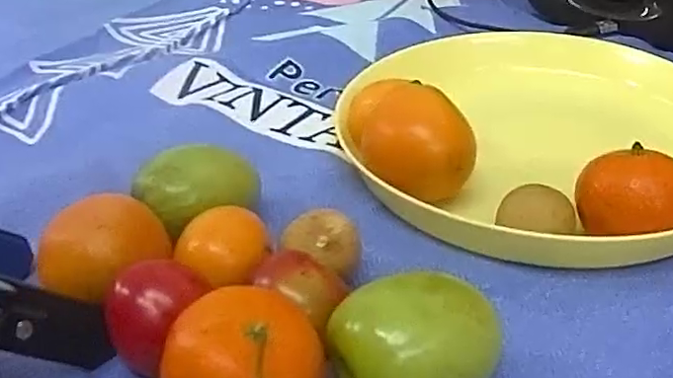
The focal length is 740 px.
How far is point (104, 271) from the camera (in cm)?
19.6
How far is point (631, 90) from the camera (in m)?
0.35
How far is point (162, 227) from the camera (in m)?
0.22
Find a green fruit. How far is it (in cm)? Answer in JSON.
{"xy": [414, 341], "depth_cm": 17.3}
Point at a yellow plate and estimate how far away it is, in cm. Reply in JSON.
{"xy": [546, 101], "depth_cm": 35.0}
